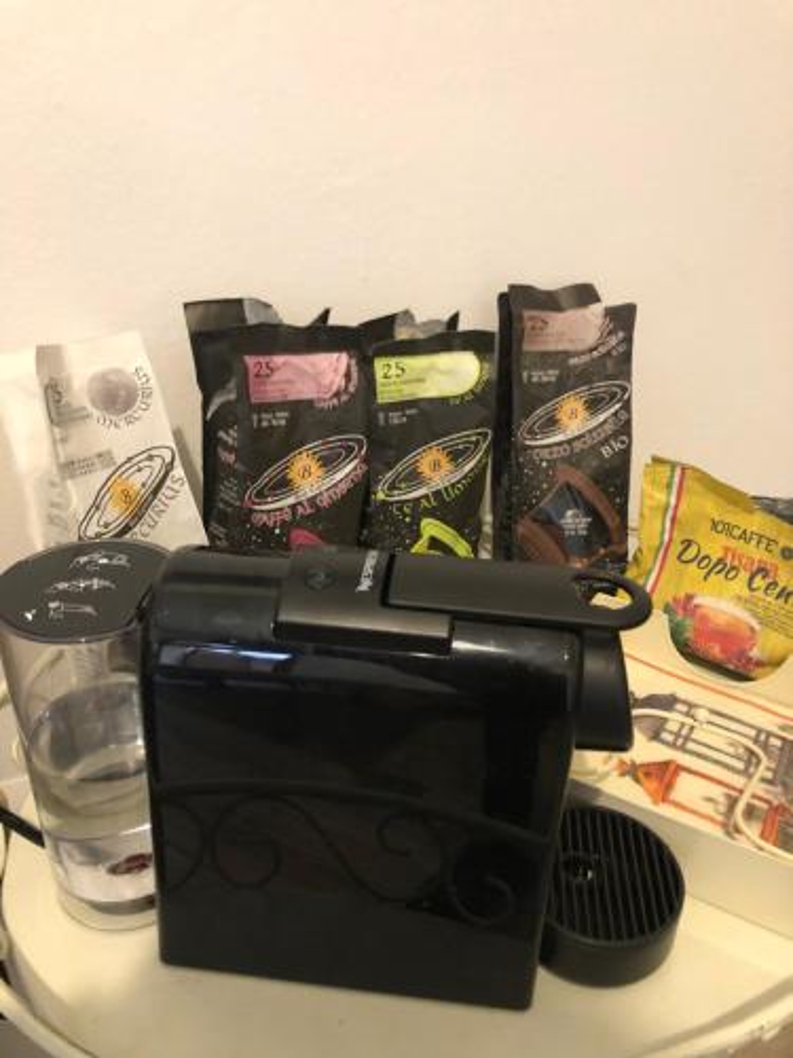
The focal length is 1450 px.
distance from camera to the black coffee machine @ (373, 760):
66.2 cm
